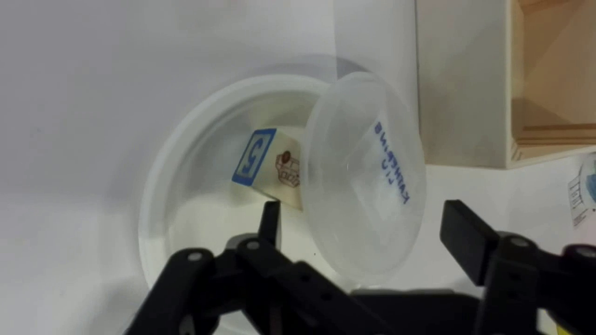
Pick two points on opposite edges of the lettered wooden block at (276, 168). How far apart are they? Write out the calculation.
Physical size ≈ 3.0 cm
Endpoints: (265, 195), (290, 136)
Size in pixels = √((290 - 265)² + (195 - 136)²) = 64 px
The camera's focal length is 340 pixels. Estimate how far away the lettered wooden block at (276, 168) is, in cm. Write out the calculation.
Depth = focal length × physical size / size in pixels = 340 × 3.0 / 64 = 15.9 cm
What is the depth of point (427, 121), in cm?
23.5
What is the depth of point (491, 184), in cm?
28.8
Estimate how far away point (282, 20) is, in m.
0.184
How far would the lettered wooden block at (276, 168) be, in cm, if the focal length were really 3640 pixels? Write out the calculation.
Depth = focal length × physical size / size in pixels = 3640 × 3.0 / 64 = 170.6 cm
